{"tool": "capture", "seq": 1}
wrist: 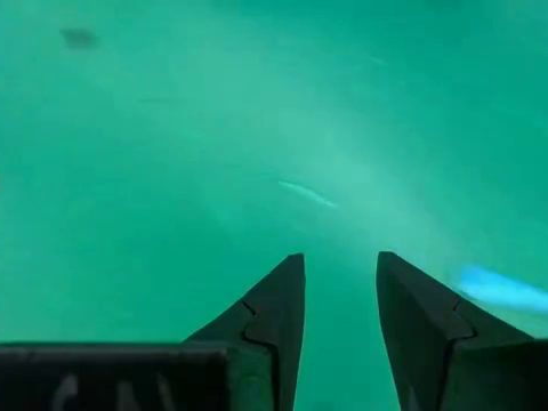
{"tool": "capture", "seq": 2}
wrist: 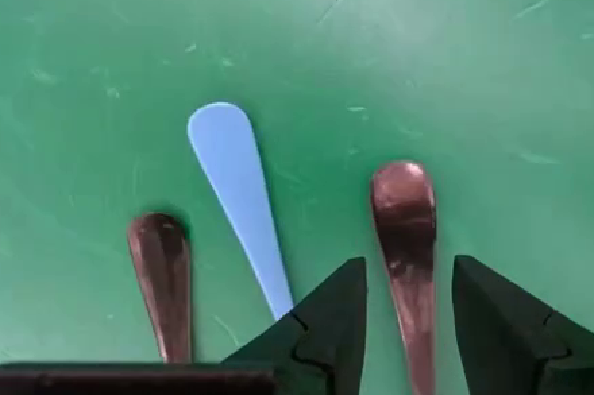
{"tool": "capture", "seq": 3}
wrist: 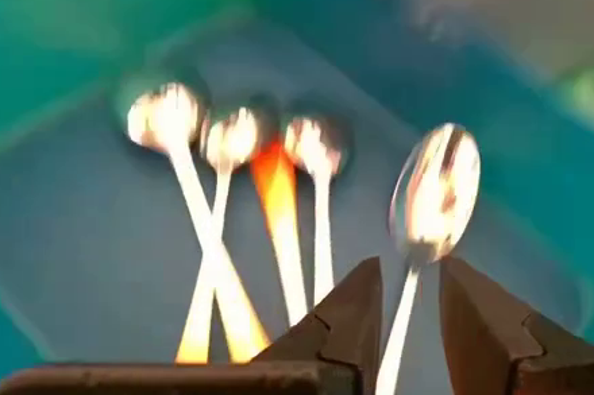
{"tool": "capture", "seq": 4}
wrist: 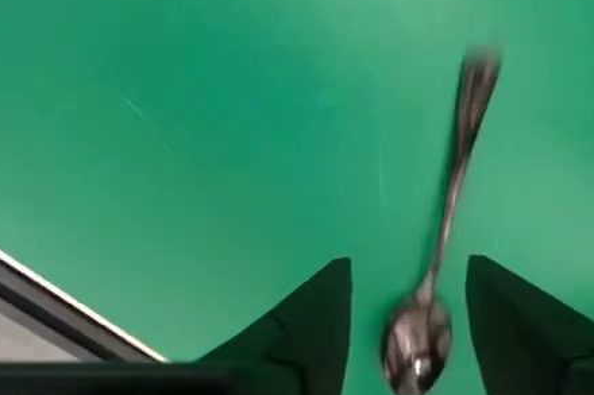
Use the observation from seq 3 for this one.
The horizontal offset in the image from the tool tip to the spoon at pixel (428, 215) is 1.8 cm right.
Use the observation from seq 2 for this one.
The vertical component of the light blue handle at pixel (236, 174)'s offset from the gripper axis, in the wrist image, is 1.5 cm up.
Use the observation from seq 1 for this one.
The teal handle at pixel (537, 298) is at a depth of 21.4 cm.
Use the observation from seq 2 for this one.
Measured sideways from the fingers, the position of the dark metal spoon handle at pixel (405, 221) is 0.4 cm right.
